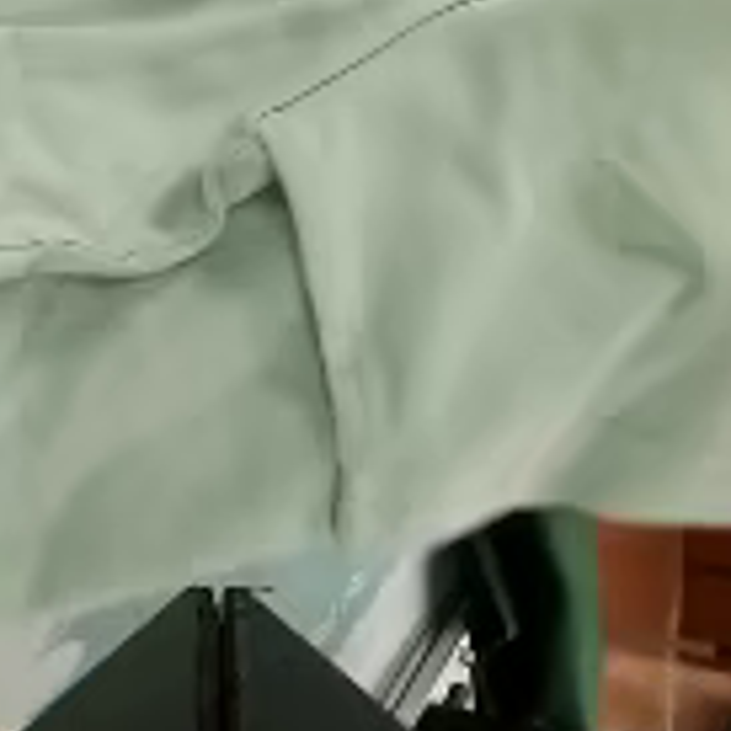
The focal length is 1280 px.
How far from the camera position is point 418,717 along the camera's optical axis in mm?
614

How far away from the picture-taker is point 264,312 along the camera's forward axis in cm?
43.4

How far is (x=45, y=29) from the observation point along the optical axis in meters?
0.32

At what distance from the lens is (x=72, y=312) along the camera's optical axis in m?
0.34

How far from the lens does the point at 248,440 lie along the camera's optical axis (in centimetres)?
43.5

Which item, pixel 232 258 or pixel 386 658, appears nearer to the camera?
pixel 232 258

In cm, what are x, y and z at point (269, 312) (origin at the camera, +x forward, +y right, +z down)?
(43.7, -3.3, -1.8)

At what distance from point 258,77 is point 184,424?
0.377 feet

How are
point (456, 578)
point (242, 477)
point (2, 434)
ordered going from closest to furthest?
point (2, 434) < point (242, 477) < point (456, 578)

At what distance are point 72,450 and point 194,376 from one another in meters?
0.07

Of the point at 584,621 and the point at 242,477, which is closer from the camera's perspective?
the point at 242,477

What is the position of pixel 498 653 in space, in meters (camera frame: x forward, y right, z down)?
(0.658, 0.068, 0.147)

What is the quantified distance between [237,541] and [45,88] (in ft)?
0.58

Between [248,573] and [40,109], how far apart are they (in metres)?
0.19

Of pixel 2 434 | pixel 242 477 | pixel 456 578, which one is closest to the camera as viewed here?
pixel 2 434

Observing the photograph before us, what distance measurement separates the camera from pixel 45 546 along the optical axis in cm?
34.1

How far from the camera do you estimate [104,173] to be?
0.35 m

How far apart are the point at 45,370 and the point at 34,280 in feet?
0.08

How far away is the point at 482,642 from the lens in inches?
25.98

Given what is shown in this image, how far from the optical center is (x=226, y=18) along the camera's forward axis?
0.40 meters

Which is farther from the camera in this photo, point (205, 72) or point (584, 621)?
point (584, 621)

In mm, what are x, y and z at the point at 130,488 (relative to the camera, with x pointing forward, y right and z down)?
(378, -70, 37)

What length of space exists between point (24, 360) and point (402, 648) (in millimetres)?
320
